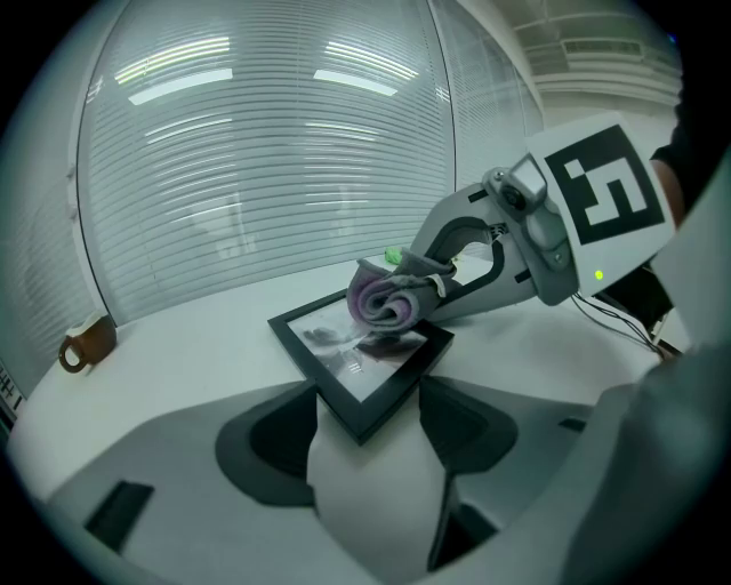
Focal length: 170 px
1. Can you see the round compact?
No
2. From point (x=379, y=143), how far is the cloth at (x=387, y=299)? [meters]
They're about 0.474 m apart.
